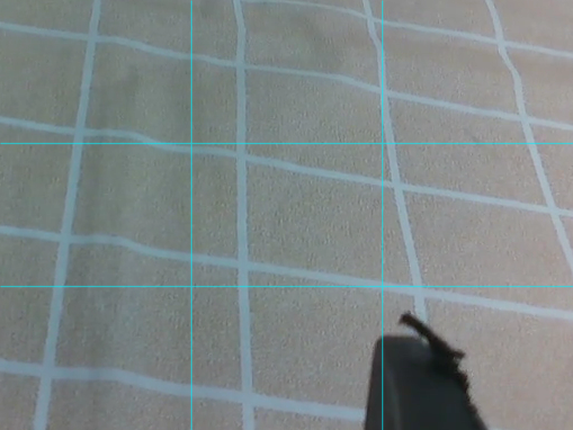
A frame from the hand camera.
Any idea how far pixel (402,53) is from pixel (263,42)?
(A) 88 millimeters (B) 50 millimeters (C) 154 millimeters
(B) 50 millimeters
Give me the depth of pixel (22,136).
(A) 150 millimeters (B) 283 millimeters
(B) 283 millimeters
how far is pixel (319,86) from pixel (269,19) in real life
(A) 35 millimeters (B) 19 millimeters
(A) 35 millimeters
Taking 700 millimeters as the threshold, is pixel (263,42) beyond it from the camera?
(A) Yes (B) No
(B) No
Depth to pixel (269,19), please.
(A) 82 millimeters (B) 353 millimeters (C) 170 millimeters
(B) 353 millimeters
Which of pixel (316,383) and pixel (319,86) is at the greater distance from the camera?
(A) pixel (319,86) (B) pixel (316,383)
(A) pixel (319,86)
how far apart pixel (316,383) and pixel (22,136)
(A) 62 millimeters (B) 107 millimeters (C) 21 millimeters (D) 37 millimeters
(B) 107 millimeters
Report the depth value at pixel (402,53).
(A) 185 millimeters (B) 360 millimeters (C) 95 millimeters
(B) 360 millimeters
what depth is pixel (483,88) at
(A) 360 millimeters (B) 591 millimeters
(A) 360 millimeters
